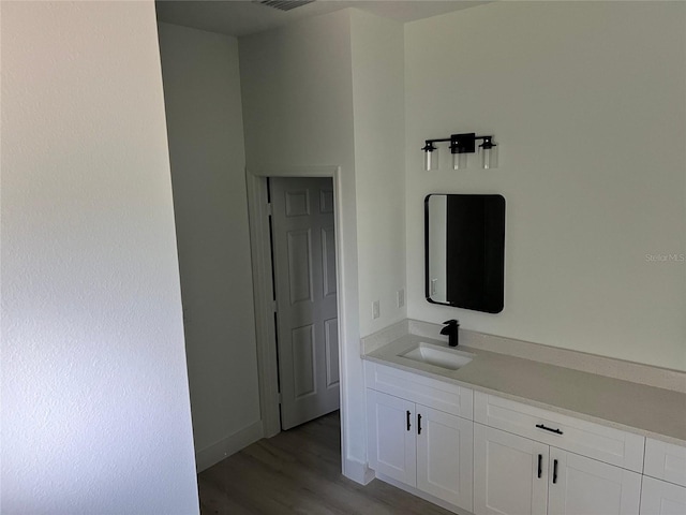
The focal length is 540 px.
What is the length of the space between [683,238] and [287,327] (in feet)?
8.54

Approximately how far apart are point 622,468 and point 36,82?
2642 millimetres

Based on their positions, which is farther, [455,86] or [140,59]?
[455,86]

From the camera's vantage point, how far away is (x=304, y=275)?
4.14 meters

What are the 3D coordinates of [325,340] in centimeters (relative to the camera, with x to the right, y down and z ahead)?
(-14, 67, 435)

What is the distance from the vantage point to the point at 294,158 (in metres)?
3.39

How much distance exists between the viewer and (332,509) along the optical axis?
3.20m

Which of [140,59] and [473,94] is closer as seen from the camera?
[140,59]

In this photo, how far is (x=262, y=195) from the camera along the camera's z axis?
3.75m

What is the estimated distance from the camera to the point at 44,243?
48.4 inches

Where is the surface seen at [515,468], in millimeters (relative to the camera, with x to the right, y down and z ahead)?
(882, 1080, 2760)

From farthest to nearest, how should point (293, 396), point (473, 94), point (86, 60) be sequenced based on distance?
point (293, 396) > point (473, 94) > point (86, 60)

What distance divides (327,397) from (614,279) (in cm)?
246

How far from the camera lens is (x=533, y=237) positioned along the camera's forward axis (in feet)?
9.91

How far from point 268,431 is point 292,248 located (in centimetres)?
138

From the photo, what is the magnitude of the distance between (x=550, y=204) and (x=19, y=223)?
2.55 m

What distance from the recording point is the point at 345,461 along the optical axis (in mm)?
3508

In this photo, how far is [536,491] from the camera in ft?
8.86

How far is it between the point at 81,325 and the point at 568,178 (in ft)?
8.10

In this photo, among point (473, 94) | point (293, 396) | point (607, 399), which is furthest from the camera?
point (293, 396)

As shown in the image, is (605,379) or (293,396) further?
(293,396)

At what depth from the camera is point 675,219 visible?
256 cm

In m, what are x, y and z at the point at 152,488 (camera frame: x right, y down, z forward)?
(-0.53, 0.65, 1.51)
